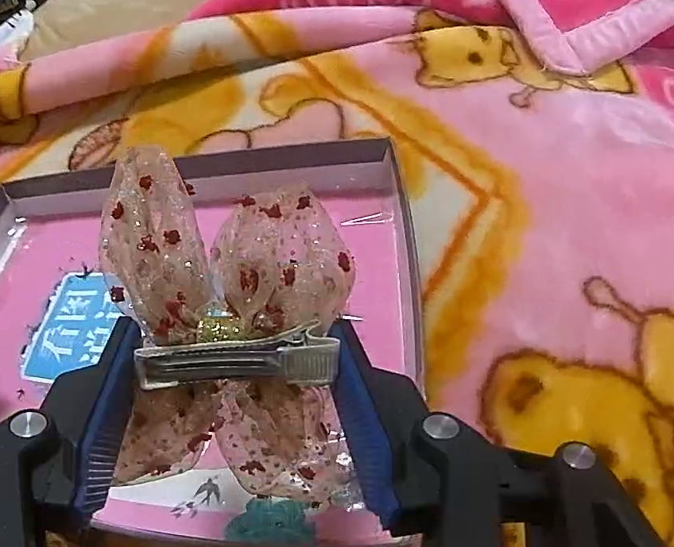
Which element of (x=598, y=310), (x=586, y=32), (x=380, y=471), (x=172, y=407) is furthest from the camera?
(x=586, y=32)

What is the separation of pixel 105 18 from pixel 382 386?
82.9 cm

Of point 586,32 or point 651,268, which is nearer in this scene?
point 651,268

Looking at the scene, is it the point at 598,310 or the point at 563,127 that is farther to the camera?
the point at 563,127

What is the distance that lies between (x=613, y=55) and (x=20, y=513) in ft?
1.57

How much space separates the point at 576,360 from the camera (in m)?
0.22

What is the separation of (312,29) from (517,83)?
191 mm

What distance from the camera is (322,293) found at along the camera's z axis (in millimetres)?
120

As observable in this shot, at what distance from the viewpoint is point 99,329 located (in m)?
0.26

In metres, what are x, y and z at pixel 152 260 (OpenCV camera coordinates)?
(-0.043, -0.003, 0.109)

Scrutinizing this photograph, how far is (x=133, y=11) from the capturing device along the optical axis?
669 mm

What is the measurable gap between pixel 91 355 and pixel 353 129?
0.24 m

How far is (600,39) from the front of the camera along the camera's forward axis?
35.5 cm

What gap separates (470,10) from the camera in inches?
15.95

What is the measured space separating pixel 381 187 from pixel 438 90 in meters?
0.12

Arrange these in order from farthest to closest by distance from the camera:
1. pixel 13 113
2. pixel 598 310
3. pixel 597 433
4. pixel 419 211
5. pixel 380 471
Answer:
pixel 13 113 > pixel 419 211 > pixel 598 310 > pixel 597 433 > pixel 380 471

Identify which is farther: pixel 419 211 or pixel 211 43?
pixel 211 43

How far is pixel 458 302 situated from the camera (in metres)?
0.26

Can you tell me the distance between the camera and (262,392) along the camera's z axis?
11.3 cm

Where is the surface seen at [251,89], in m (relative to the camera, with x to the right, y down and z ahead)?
(-0.073, -0.163, 0.406)

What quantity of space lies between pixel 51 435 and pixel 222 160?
0.26 metres

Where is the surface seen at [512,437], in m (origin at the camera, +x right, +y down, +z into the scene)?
(0.083, 0.076, 0.207)

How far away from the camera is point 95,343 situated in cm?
25.4
